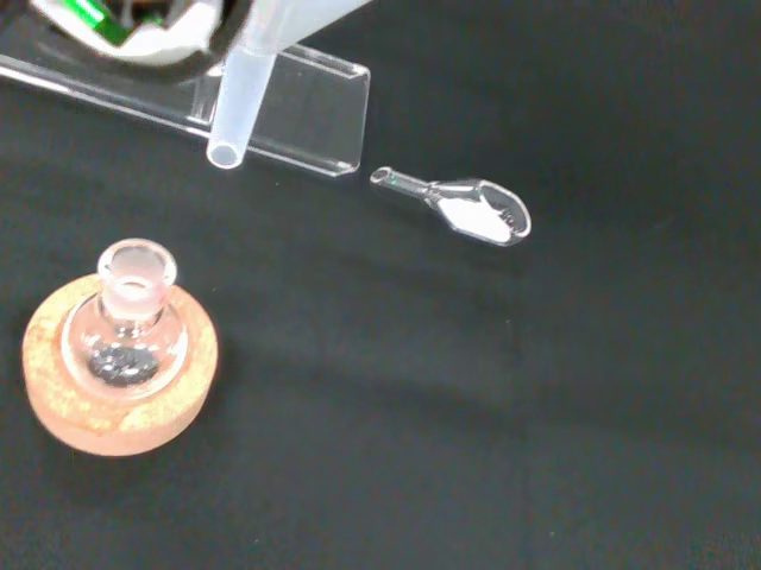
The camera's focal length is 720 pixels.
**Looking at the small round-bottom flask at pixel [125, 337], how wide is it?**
4.6 centimeters

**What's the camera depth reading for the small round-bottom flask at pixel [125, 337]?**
29.6 centimeters

